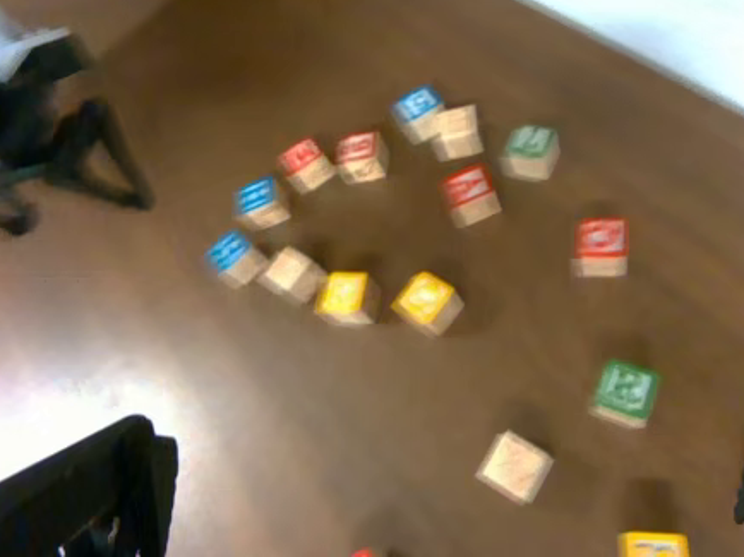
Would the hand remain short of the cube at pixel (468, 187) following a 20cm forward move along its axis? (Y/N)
Y
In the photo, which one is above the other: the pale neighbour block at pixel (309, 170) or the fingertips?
The pale neighbour block at pixel (309, 170) appears above the fingertips in the photo.
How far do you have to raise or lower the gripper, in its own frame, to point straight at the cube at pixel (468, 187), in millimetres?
For the arm to point straight at the cube at pixel (468, 187), its up/down shift in the gripper's frame is 68mm down.
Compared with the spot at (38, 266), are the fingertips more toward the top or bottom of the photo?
The fingertips are nearer the bottom of the photo than the spot at (38, 266).
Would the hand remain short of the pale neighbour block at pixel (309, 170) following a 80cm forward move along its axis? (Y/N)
N
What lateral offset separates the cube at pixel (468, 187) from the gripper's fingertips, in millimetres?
Centering the tool tip on the cube at pixel (468, 187) calls for a sideways translation of 26mm to the right.
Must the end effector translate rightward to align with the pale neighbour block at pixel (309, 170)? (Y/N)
N
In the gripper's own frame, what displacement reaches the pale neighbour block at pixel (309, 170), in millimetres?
The hand-frame displacement from the fingertips to the pale neighbour block at pixel (309, 170) is 114mm to the left, 74mm down and 412mm forward.
